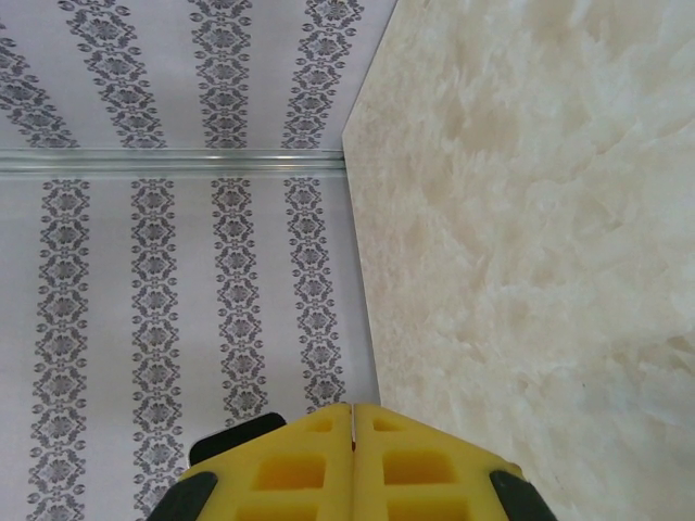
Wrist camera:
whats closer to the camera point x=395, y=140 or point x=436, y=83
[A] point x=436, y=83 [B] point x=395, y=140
A

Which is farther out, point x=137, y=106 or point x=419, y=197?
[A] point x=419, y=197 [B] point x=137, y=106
B

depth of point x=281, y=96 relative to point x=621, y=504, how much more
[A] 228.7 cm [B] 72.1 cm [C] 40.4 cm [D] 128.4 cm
C

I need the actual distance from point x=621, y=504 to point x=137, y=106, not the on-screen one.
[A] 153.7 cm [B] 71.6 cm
B

